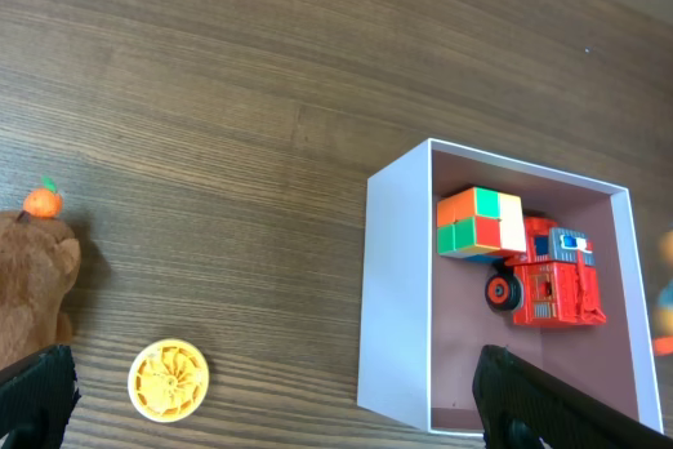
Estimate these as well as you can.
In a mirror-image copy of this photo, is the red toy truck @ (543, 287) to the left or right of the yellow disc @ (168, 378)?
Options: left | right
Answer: left
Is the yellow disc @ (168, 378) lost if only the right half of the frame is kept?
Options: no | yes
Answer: yes
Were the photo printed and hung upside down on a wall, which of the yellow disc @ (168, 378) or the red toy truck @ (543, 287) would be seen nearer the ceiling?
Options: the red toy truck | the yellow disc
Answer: the yellow disc
